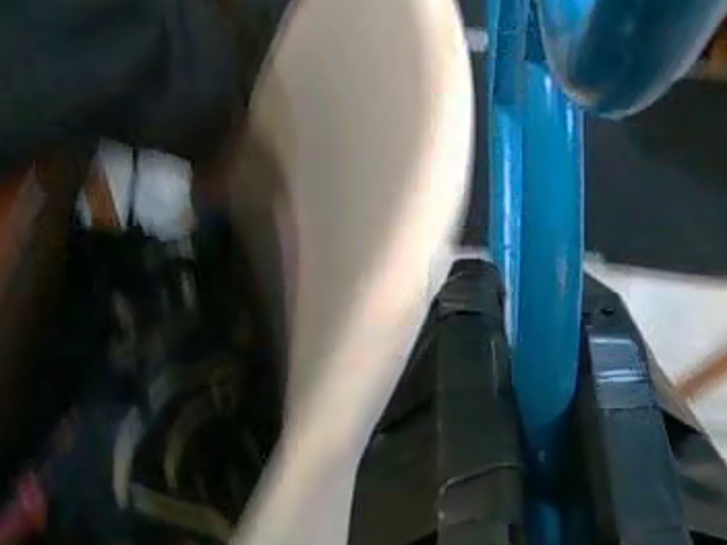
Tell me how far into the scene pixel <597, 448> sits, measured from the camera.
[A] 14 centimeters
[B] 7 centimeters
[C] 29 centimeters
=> B
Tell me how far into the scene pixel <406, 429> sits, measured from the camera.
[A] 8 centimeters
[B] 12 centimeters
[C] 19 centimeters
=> A
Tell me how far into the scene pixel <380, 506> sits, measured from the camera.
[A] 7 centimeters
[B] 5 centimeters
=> A
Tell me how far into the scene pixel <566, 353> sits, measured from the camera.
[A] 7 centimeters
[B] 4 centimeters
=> A
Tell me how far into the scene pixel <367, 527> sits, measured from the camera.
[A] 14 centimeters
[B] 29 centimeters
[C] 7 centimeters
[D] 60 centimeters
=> C
